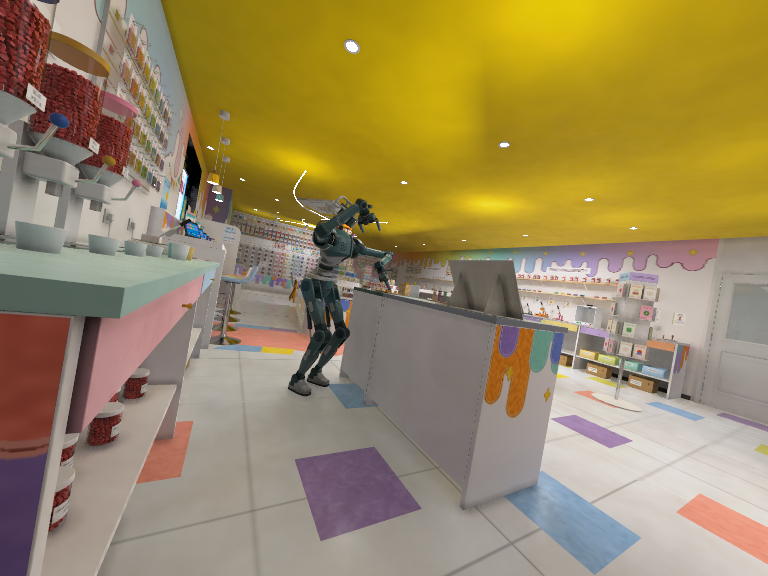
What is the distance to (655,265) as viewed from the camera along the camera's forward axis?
15.727ft

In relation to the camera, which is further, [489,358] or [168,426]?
[168,426]

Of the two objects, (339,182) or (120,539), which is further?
(339,182)

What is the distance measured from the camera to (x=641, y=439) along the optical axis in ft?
7.676

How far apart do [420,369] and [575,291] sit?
577.3cm

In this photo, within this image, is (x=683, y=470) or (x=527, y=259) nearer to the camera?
(x=683, y=470)

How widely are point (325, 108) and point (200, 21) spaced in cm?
105.9

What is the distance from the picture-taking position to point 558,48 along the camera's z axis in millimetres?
1689

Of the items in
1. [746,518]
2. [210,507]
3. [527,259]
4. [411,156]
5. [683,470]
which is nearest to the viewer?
[210,507]

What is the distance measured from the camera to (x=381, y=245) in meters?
11.031

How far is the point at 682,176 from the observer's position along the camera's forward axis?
9.133ft

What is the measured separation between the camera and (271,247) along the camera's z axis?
9.660m

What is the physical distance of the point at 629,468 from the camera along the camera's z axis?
1811 mm

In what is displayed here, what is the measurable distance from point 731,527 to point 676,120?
2.643 m

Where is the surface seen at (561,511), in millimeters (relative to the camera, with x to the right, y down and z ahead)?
(844, 1062, 1294)

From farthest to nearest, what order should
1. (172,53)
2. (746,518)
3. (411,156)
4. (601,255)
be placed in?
(601,255) > (411,156) > (172,53) > (746,518)

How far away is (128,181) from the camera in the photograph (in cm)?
181.3

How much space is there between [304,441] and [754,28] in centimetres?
319.8

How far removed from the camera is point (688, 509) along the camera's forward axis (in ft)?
4.862

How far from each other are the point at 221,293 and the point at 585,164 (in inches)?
215.76

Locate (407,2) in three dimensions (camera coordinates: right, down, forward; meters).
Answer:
(0.136, -1.653, 1.576)

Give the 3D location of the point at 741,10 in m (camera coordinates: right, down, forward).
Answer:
(1.759, -1.365, 1.339)

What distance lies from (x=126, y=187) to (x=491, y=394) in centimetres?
255.4
